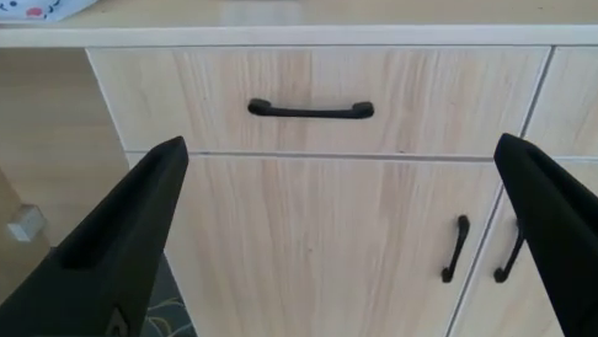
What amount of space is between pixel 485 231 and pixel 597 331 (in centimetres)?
51.0

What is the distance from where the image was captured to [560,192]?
96mm

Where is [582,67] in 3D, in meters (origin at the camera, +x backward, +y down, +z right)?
(-0.374, -0.097, 0.272)

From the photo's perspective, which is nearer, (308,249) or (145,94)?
(145,94)

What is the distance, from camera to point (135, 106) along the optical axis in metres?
0.440

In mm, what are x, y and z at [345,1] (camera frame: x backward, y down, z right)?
(-417, -173, 48)

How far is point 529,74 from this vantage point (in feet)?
1.256

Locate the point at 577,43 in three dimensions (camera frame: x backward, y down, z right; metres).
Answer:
(-0.360, -0.115, 0.257)

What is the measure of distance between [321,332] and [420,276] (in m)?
0.232

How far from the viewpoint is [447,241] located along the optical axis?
22.04 inches

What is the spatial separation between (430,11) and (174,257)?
48.1 centimetres

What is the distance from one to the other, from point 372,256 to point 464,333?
30.6 centimetres

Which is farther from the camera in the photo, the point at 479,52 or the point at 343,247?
the point at 343,247

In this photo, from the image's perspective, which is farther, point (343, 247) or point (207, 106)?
point (343, 247)

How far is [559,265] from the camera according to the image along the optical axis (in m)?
0.089

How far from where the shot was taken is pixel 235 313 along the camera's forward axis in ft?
2.336

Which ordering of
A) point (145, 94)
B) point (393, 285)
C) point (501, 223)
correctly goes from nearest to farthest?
point (145, 94) < point (501, 223) < point (393, 285)

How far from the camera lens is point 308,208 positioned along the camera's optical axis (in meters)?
0.527

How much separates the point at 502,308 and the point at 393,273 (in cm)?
22.0

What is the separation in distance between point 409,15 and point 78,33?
1.030 feet

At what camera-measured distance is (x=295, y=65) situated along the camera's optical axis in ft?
1.289

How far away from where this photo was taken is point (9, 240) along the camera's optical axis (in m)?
1.302

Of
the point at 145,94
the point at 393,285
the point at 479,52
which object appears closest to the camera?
the point at 479,52
